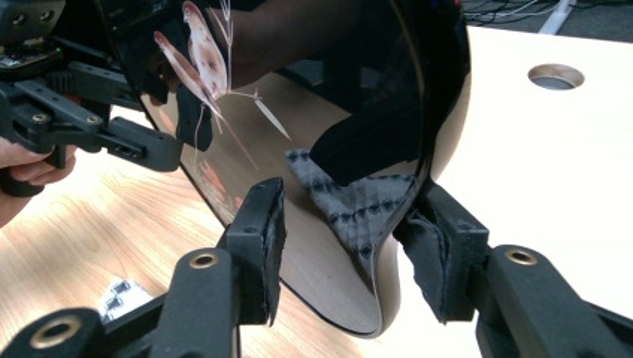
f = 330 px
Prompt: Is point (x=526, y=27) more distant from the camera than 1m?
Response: yes

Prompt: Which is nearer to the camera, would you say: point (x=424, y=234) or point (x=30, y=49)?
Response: point (x=424, y=234)

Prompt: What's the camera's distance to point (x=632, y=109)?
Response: 0.288m

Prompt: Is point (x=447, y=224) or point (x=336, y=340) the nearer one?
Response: point (x=447, y=224)

